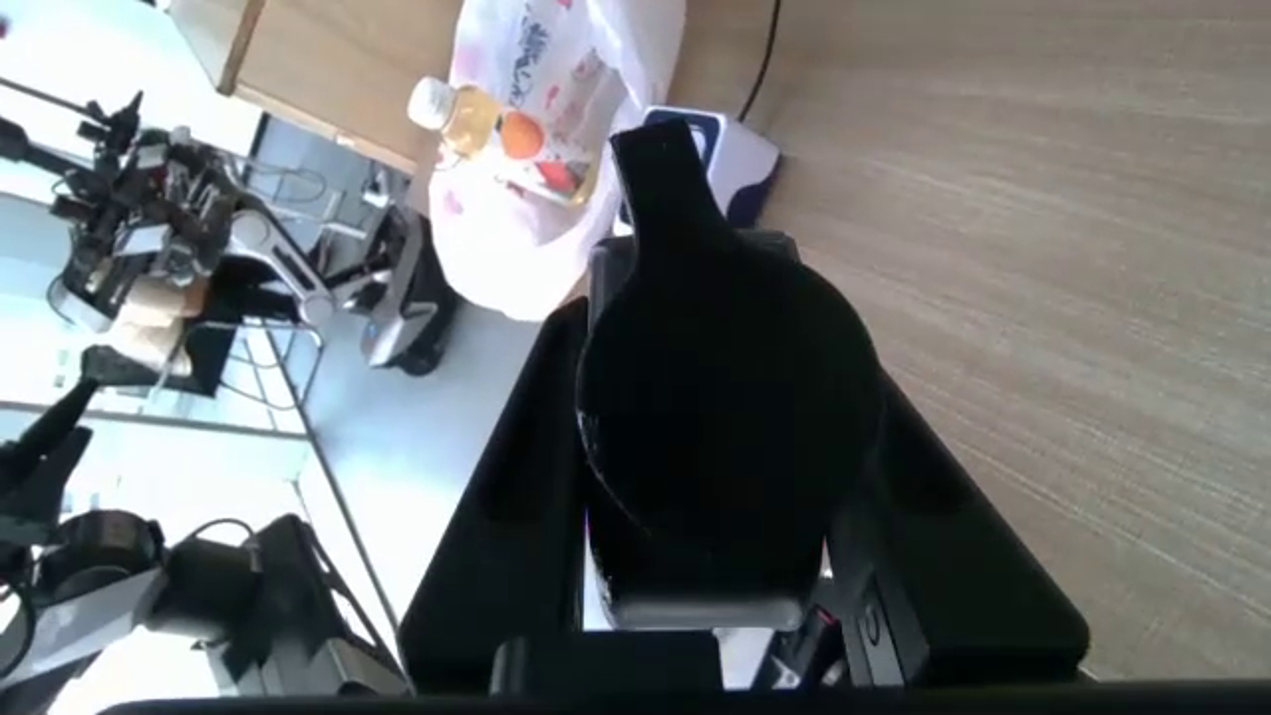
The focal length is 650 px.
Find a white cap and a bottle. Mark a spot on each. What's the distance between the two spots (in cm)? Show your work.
White cap: at (429, 108), depth ~ 53.3 cm
Bottle: at (491, 132), depth ~ 55.3 cm
Difference across the image ~ 4.8 cm
Depth difference = 55.3 - 53.3 = 2.0 cm
Distance = sqrt(difference across the image**2 + depth difference**2) = sqrt(4.8**2 + 2.0**2) = 5.2 cm
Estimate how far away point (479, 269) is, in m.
0.625
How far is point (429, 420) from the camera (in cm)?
224.7
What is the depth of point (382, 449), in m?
2.440
